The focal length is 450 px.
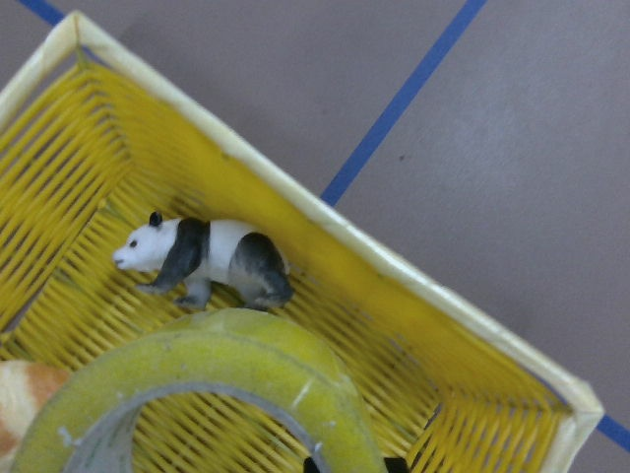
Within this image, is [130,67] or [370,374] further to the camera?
[370,374]

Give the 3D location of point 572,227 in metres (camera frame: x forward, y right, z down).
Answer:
(0.287, 0.163, -0.005)

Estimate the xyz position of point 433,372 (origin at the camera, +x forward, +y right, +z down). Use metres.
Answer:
(0.269, 0.070, 0.082)

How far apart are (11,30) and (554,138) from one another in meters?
0.35

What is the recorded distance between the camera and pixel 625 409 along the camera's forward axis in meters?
0.27

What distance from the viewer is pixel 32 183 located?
0.23 metres

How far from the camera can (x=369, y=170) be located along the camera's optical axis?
0.28m

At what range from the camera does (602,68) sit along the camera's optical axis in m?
0.30

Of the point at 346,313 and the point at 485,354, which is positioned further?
the point at 346,313

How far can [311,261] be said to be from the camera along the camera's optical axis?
0.24m

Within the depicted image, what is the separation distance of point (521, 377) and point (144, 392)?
0.550ft

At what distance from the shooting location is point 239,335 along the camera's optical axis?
4.28 inches

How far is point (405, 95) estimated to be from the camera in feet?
0.96

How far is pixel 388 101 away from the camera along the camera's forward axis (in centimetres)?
29.2

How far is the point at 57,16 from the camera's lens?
0.29 meters

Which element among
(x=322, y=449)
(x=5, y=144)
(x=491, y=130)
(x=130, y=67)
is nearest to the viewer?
(x=322, y=449)

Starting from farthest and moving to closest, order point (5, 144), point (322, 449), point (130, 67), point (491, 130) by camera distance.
point (491, 130) > point (5, 144) > point (130, 67) > point (322, 449)

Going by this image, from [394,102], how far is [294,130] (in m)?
0.07

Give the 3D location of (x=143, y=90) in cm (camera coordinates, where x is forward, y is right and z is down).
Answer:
(19.8, -7.5, -6.3)

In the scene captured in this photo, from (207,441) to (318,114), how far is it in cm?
20.6

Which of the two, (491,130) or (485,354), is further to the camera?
(491,130)

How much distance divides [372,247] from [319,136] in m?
0.12

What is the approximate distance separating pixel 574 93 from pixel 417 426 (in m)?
0.24
